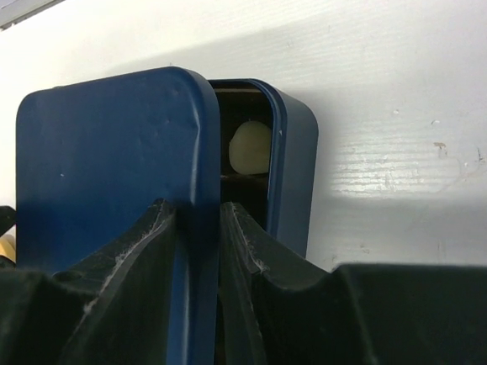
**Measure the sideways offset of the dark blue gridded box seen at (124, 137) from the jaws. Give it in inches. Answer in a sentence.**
The lateral offset of the dark blue gridded box seen at (124, 137) from the gripper fingertips is 1.4 in left.

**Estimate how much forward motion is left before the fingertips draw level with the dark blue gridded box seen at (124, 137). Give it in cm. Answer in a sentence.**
The remaining forward travel before the fingers are even with the dark blue gridded box seen at (124, 137) is 3.9 cm.

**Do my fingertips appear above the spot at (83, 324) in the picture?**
Yes.

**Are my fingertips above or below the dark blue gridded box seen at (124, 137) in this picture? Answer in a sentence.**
The fingertips appear below the dark blue gridded box seen at (124, 137) in the picture.

